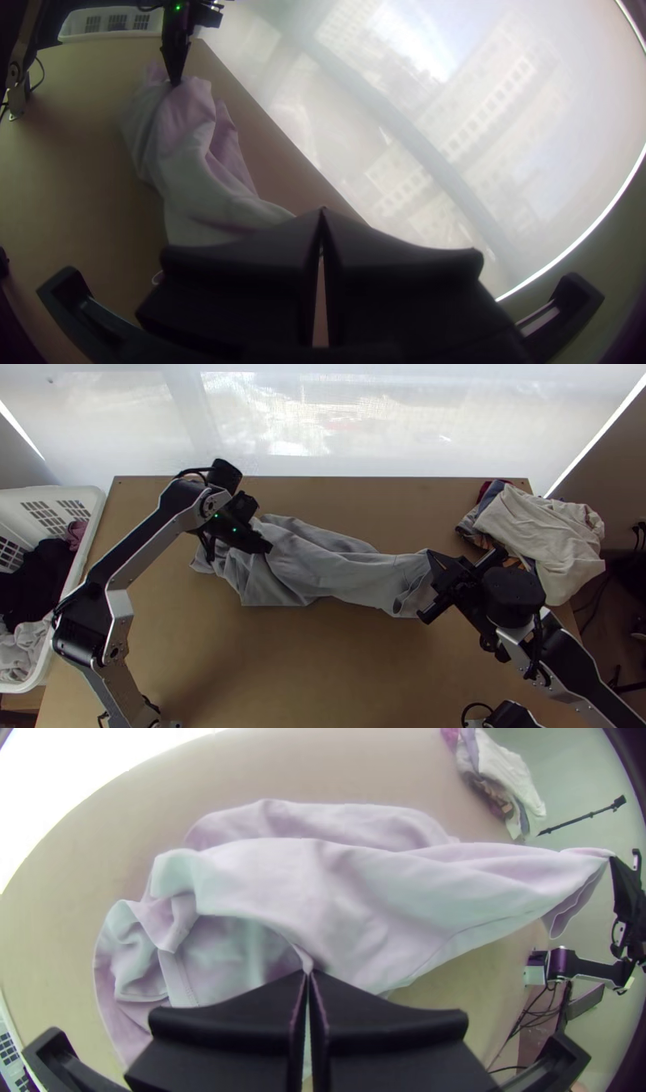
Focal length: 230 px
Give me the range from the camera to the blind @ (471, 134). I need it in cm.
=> 55.1 cm
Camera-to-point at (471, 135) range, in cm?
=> 55.3 cm
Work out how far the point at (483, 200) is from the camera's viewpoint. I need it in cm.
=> 56.2 cm
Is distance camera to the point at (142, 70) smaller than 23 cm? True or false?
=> false
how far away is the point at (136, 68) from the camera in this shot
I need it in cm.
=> 42.9 cm
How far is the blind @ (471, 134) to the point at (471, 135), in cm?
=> 0.3 cm
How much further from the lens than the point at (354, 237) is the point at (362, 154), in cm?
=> 67.7 cm
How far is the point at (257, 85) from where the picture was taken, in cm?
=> 89.4 cm
